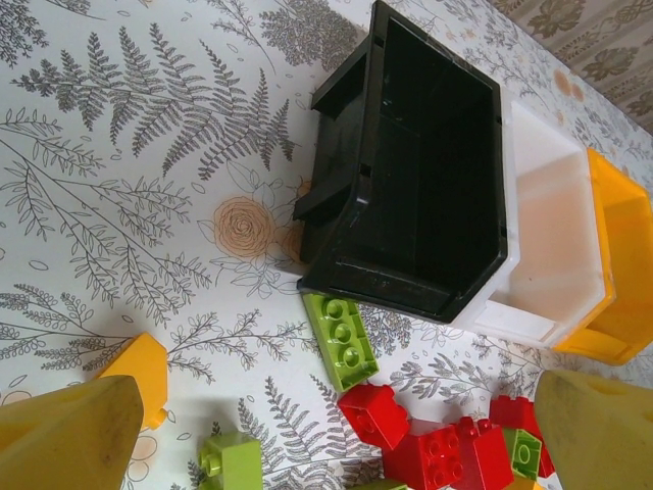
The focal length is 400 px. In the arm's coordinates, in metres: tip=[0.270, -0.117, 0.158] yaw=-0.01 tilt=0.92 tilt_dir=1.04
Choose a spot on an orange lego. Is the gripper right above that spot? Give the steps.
Orange lego: at (144, 359)
Going straight down, the gripper lands at: (187, 383)
Error right in the picture ≈ -0.027 m
Error up in the picture ≈ 0.011 m
Picture right, in the arm's axes = (cos(yaw), sin(yaw)) = (cos(-0.01), sin(-0.01)) = (1.000, -0.010)
Picture up, in the arm's axes = (-sin(yaw), cos(yaw)) = (0.010, 1.000)
Move = error right · picture right + error up · picture up = -0.027 · (1.000, -0.010) + 0.011 · (0.010, 1.000) = (-0.027, 0.011) m
Target = tip + move = (0.270, -0.117) + (-0.027, 0.011) = (0.243, -0.106) m
Distance to move = √((-0.027)² + 0.011²) = 0.029 m
Lined up (within 0.02 m)? 0.029 ≥ 0.02, so no
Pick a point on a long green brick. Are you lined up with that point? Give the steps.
Long green brick: at (350, 362)
Going straight down, the gripper lands at: (187, 383)
Error right in the picture ≈ 0.100 m
Error up in the picture ≈ 0.011 m
Picture right, in the arm's axes = (cos(yaw), sin(yaw)) = (cos(-0.01), sin(-0.01)) = (1.000, -0.010)
Picture up, in the arm's axes = (-sin(yaw), cos(yaw)) = (0.010, 1.000)
Move = error right · picture right + error up · picture up = 0.100 · (1.000, -0.010) + 0.011 · (0.010, 1.000) = (0.100, 0.010) m
Target = tip + move = (0.270, -0.117) + (0.100, 0.010) = (0.370, -0.107) m
Distance to move = √(0.100² + 0.010²) = 0.100 m
Lined up (within 0.02 m)? 0.100 ≥ 0.02, so no
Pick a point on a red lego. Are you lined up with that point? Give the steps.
Red lego: at (380, 423)
Going straight down, the gripper lands at: (187, 383)
Error right in the picture ≈ 0.104 m
Error up in the picture ≈ -0.024 m
Picture right, in the arm's axes = (cos(yaw), sin(yaw)) = (cos(-0.01), sin(-0.01)) = (1.000, -0.010)
Picture up, in the arm's axes = (-sin(yaw), cos(yaw)) = (0.010, 1.000)
Move = error right · picture right + error up · picture up = 0.104 · (1.000, -0.010) + (-0.024) · (0.010, 1.000) = (0.104, -0.025) m
Target = tip + move = (0.270, -0.117) + (0.104, -0.025) = (0.374, -0.142) m
Distance to move = √(0.104² + (-0.025)²) = 0.107 m
Lined up (within 0.02 m)? 0.107 ≥ 0.02, so no
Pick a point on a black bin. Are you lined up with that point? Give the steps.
Black bin: at (402, 211)
Going straight down, the gripper lands at: (187, 383)
Error right in the picture ≈ 0.155 m
Error up in the picture ≈ 0.129 m
Picture right, in the arm's axes = (cos(yaw), sin(yaw)) = (cos(-0.01), sin(-0.01)) = (1.000, -0.010)
Picture up, in the arm's axes = (-sin(yaw), cos(yaw)) = (0.010, 1.000)
Move = error right · picture right + error up · picture up = 0.155 · (1.000, -0.010) + 0.129 · (0.010, 1.000) = (0.156, 0.127) m
Target = tip + move = (0.270, -0.117) + (0.156, 0.127) = (0.426, 0.010) m
Distance to move = √(0.156² + 0.127²) = 0.201 m
Lined up (within 0.02 m)? 0.201 ≥ 0.02, so no
